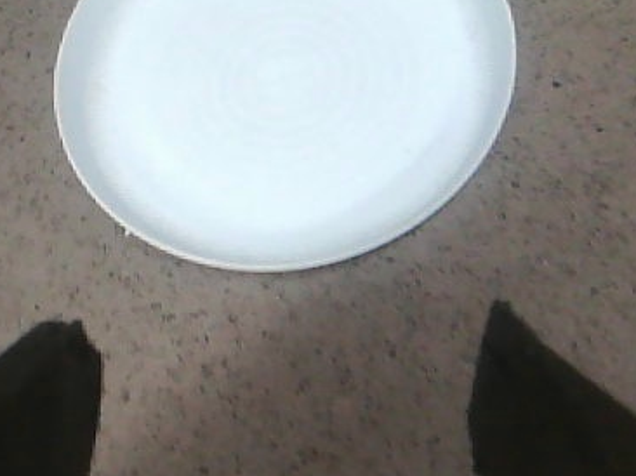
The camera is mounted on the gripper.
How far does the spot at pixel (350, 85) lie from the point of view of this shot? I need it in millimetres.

That's 344mm.

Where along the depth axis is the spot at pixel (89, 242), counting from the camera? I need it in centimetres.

Estimated at 33.5cm.

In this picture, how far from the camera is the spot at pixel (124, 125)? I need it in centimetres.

Roughly 34.5cm from the viewpoint.

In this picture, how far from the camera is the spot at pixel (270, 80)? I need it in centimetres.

Around 34.9cm.

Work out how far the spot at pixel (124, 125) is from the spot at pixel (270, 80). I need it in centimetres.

I'd say 6.3cm.

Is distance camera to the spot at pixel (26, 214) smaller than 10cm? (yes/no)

No.

